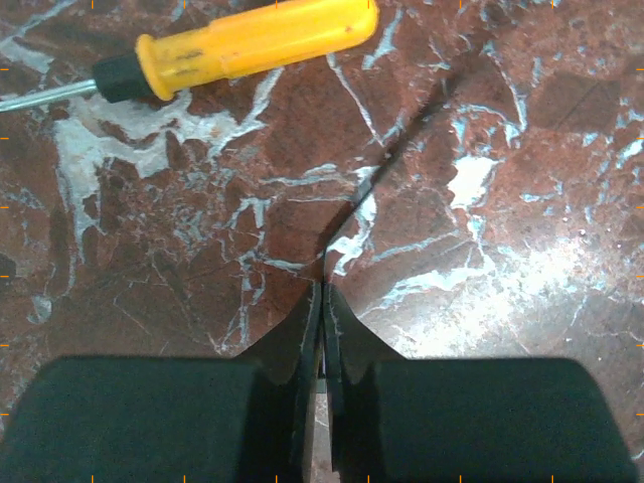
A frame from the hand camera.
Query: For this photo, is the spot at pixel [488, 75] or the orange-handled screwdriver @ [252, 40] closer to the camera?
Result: orange-handled screwdriver @ [252, 40]
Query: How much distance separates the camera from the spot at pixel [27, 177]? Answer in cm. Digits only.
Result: 13.6
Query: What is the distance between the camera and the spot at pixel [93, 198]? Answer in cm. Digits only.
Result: 13.9
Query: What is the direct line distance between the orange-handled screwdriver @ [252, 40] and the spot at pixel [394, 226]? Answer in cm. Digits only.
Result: 7.8
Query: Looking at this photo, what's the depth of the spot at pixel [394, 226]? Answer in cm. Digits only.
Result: 14.7
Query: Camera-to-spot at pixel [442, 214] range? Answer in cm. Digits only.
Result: 14.7
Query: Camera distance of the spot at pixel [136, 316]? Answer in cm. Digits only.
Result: 15.0
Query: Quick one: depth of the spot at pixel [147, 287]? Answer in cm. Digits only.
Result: 14.7
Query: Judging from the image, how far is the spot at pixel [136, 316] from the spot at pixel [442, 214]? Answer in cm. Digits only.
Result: 12.2
